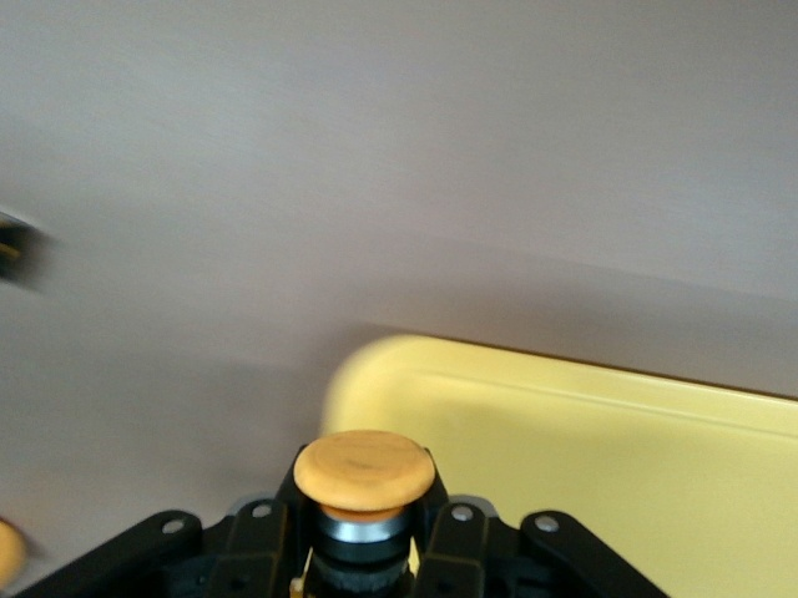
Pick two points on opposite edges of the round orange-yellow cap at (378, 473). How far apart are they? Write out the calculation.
Actual size ~ 3.9 cm
Edges: (294, 464), (433, 479)
Apparent size = sqrt((433 - 294)**2 + (479 - 464)**2) = 140 px
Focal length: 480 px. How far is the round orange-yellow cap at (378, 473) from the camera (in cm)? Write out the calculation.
Depth = focal length * actual size / apparent size = 480 * 3.9 / 140 = 13.4 cm
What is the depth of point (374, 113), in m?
0.213
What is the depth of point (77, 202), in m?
0.223
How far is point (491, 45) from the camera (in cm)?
20.7
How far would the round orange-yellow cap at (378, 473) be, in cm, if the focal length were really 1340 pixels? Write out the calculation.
Depth = focal length * actual size / apparent size = 1340 * 3.9 / 140 = 37.3 cm
